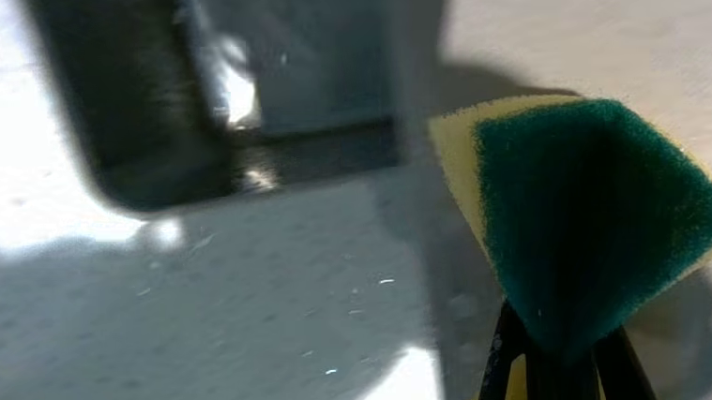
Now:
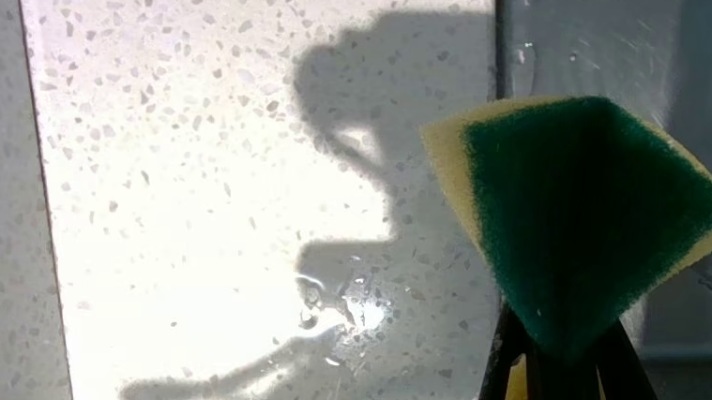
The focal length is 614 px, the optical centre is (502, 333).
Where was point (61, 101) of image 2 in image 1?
out of view
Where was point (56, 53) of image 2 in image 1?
out of view
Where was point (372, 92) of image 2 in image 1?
out of view
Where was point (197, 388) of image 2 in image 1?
out of view
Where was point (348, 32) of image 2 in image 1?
out of view
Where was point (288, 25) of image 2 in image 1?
out of view
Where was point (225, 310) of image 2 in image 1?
out of view
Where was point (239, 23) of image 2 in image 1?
out of view
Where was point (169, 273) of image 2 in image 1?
out of view
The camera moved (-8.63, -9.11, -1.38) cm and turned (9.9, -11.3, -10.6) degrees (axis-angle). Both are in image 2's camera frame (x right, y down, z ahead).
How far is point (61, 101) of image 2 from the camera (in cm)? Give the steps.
Same point in image 1: out of view, so can't triangulate
Estimated depth ≈ 22.5 cm
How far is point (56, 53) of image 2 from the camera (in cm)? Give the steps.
Same point in image 1: out of view, so can't triangulate
Estimated depth ≈ 22.4 cm
